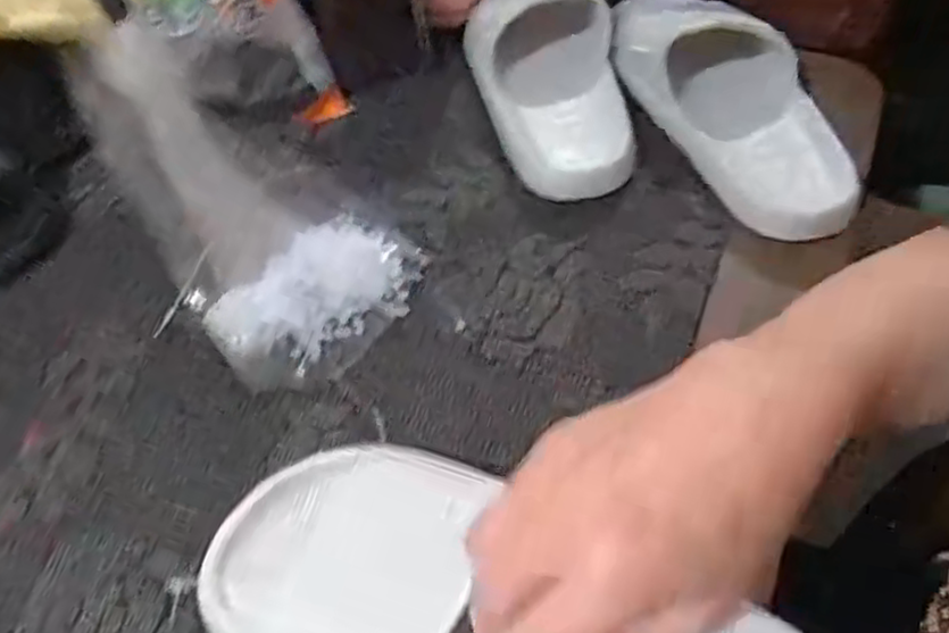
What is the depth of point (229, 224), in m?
0.56
